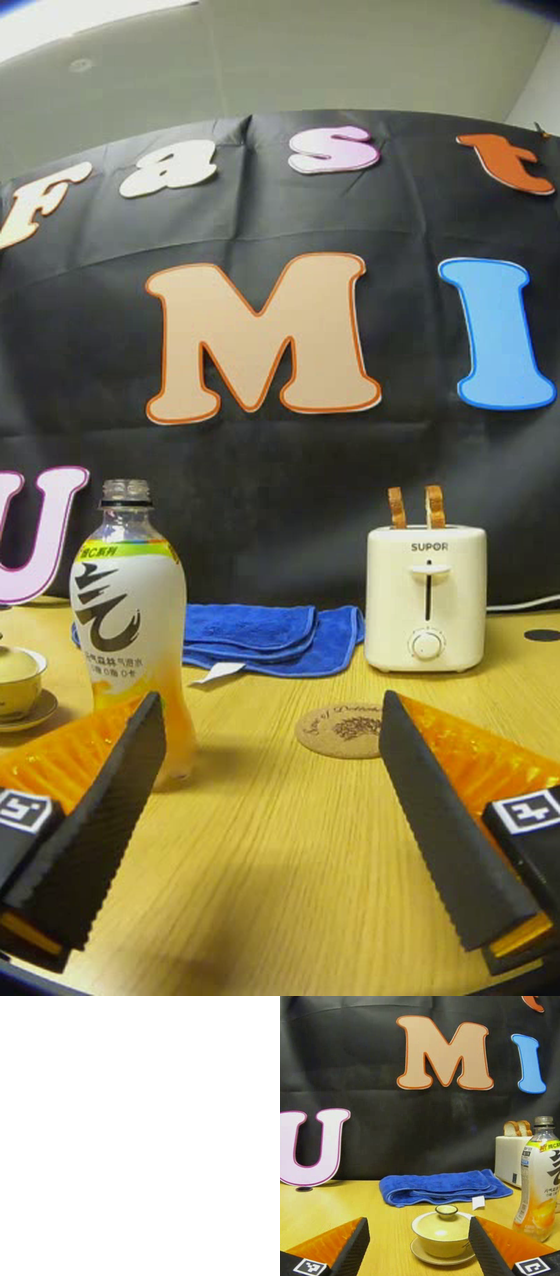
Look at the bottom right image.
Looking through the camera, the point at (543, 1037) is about 26.6 in away.
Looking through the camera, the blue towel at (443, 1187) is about 18.7 in away.
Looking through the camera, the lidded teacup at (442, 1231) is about 7.6 in away.
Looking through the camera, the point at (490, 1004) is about 25.3 in away.
